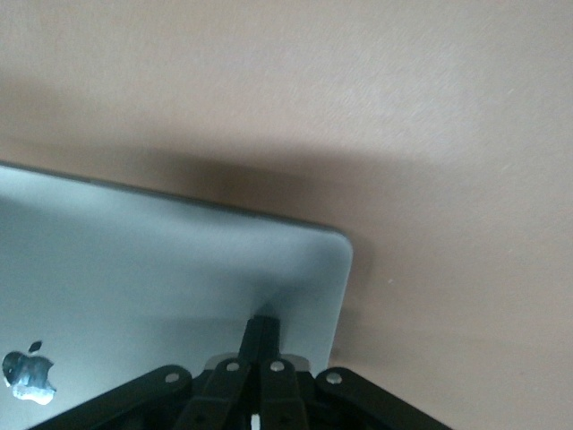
(1) Depth to point x=462, y=167, please.
[a] 22.6cm
[b] 14.9cm
Solution: [b]
(2) Distance of point x=484, y=141 from the lens?
[a] 21.1cm
[b] 14.6cm
[c] 10.1cm
[d] 30.5cm
Solution: [b]
(3) How much is the distance from point x=141, y=117 to point x=484, y=141?
[a] 15.2cm
[b] 5.6cm
[c] 9.3cm
[d] 25.1cm
Solution: [a]
